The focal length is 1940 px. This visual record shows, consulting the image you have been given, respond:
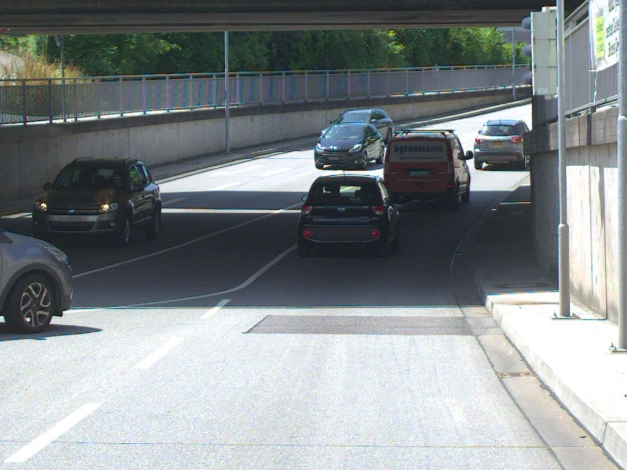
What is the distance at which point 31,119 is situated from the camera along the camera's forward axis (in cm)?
5320

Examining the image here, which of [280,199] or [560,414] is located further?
[280,199]

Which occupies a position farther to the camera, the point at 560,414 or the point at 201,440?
the point at 560,414

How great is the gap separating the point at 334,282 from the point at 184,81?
127 feet

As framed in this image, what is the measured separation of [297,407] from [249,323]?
798 centimetres

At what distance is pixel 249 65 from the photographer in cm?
8015

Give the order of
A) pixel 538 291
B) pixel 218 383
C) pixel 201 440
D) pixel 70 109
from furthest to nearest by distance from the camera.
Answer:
1. pixel 70 109
2. pixel 538 291
3. pixel 218 383
4. pixel 201 440

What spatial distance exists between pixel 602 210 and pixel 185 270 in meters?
10.7

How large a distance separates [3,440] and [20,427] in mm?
634

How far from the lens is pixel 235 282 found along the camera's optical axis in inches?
1140

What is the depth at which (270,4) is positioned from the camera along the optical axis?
130 feet

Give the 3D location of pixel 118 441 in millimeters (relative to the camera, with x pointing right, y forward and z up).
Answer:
(-1227, 12287, -1290)

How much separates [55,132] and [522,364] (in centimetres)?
3812

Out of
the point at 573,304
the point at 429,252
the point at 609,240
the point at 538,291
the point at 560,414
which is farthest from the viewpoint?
the point at 429,252

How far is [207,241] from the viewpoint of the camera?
38926mm

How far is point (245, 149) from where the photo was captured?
2838 inches

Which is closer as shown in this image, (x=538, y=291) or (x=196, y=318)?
(x=196, y=318)

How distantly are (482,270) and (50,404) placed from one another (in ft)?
59.5

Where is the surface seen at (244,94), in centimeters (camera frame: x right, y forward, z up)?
(-254, 7199, 515)

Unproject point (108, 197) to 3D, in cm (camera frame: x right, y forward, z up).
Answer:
(-391, 3736, 72)

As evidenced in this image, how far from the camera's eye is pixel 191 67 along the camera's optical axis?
255 feet

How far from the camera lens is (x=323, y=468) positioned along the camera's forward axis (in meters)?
11.3

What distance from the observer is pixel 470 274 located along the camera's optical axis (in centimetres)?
3127
